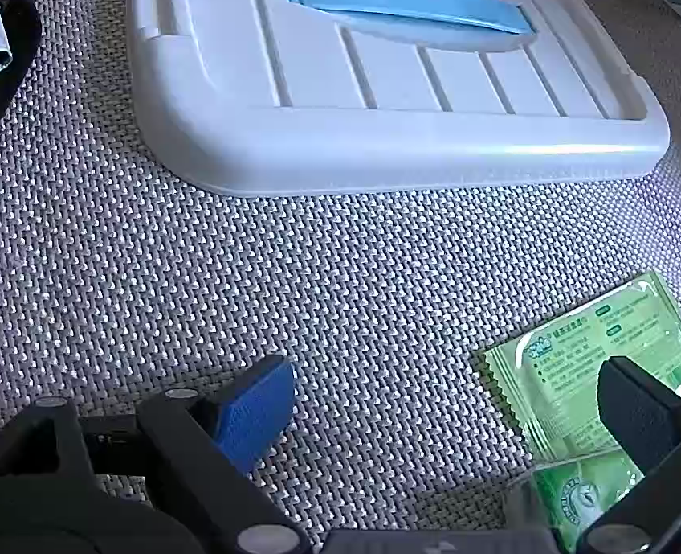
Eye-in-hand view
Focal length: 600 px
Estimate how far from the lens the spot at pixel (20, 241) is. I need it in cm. ~16.2 cm
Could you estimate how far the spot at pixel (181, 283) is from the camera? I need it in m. ~0.174 m
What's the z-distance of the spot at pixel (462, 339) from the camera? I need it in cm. ~19.5 cm
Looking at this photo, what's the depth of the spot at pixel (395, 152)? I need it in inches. ~8.1 in
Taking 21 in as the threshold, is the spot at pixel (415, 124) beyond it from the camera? No
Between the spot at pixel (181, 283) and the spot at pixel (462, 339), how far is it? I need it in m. ~0.091 m
